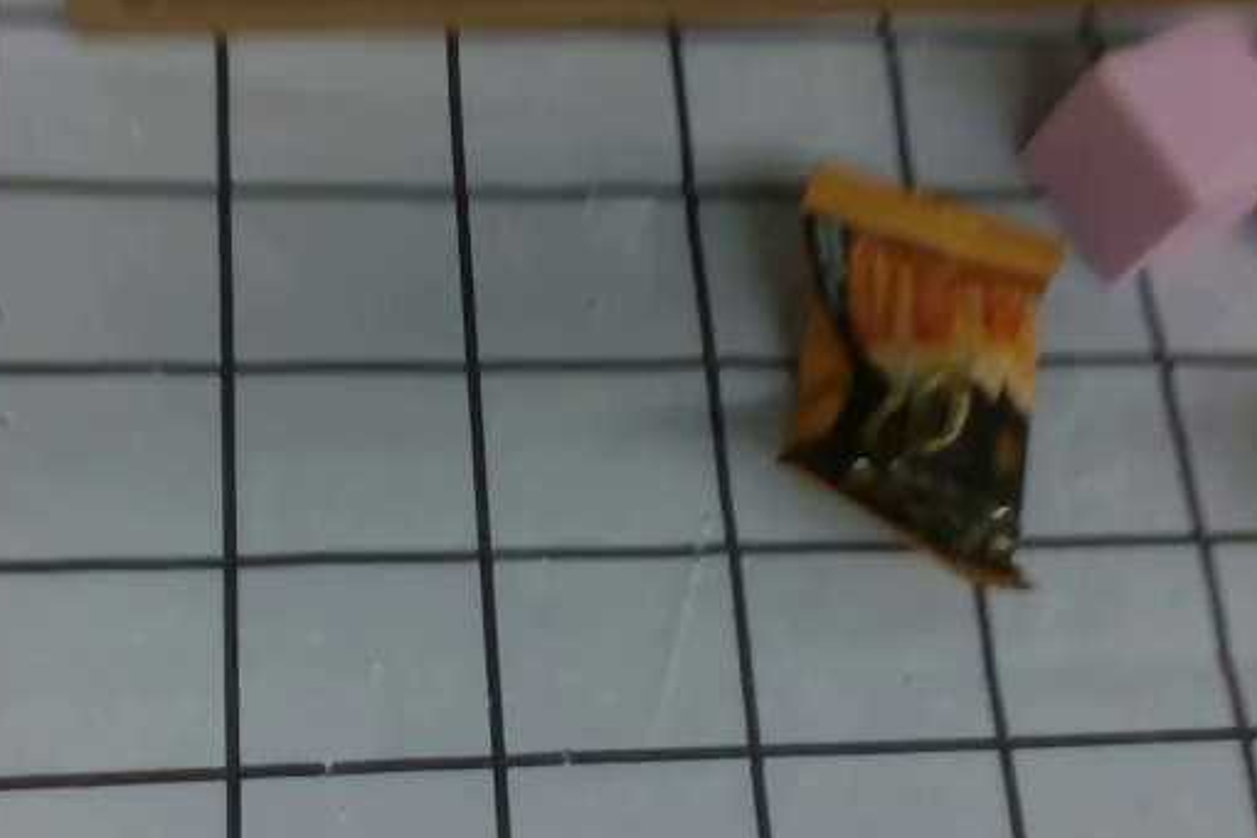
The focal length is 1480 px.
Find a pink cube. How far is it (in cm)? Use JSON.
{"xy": [1152, 131], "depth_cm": 29.3}
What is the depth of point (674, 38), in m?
0.329
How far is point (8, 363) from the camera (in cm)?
28.9
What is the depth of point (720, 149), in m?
0.322
